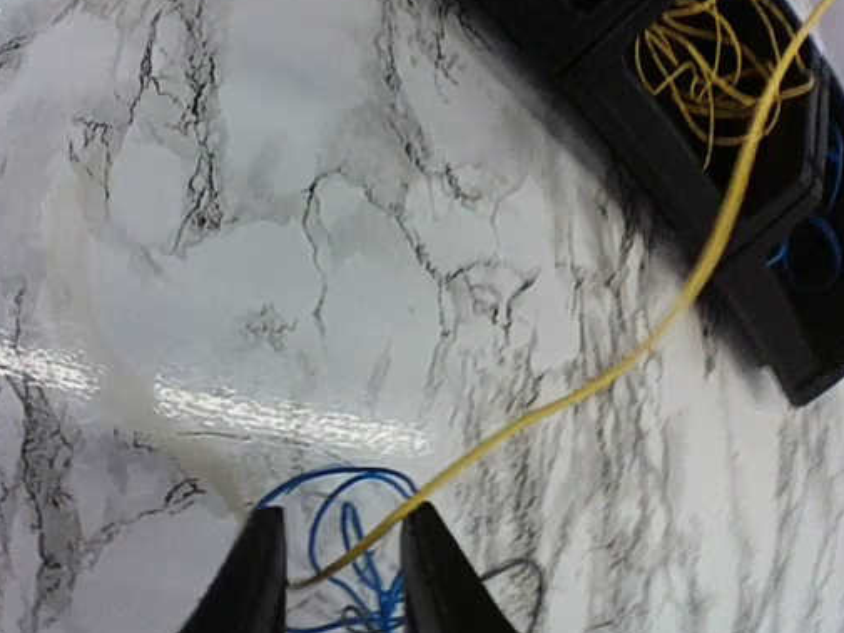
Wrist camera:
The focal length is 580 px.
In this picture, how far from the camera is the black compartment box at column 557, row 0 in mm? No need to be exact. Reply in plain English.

The depth is 213 mm.

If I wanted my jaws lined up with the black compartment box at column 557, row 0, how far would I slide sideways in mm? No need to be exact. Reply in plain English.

89 mm to the right, roughly.

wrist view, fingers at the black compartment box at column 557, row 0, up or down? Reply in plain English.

Looks like up.

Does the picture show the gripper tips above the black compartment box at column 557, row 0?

No.

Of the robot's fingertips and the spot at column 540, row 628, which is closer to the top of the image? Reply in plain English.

The robot's fingertips are nearer the top of the image than the spot at column 540, row 628.

